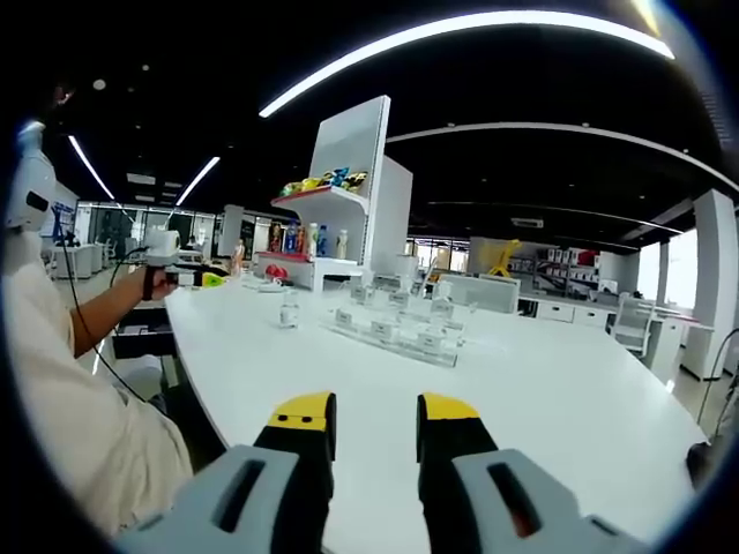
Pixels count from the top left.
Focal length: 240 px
Operator: I'm checking: pixel (305, 199) further than 1.9 ft from the camera? Write 1 for yes and 0 for no.
Robot: 1
Operator: What is the direct line distance between pixel (177, 223) and pixel (361, 191)?
Robot: 21.4 ft
Operator: Find the distance between pixel (198, 272) and the camera.
Robot: 1.2 ft
Operator: quick check: pixel (261, 113) or pixel (361, 191) closer to cam?
Robot: pixel (361, 191)
Operator: What's the camera depth reading for pixel (177, 223)?
Robot: 16.0 ft
